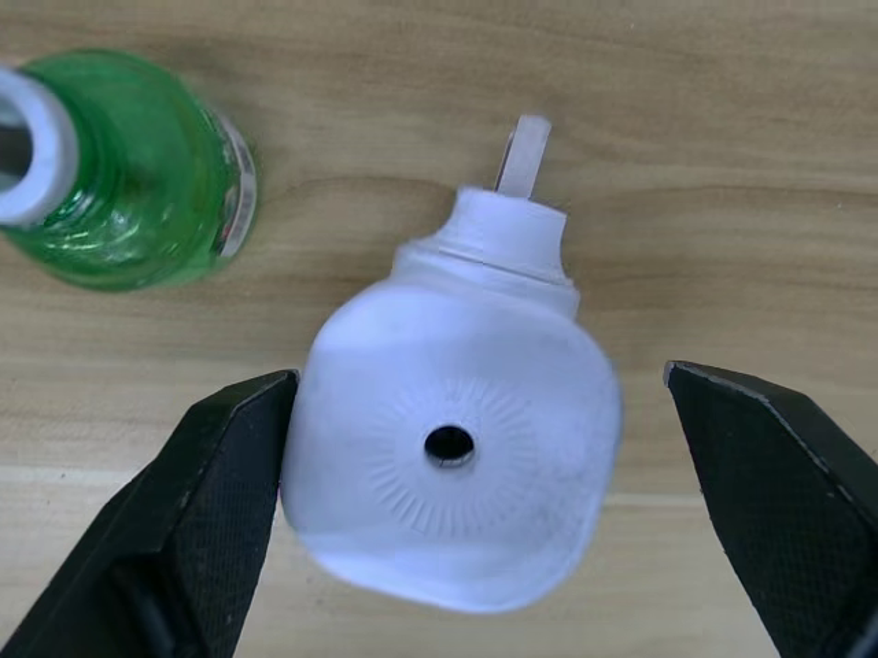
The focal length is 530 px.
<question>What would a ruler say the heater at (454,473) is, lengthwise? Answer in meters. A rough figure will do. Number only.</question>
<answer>0.09</answer>
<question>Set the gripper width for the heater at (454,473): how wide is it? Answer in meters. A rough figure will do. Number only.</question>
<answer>0.05</answer>
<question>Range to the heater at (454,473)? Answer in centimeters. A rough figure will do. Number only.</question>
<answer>8</answer>
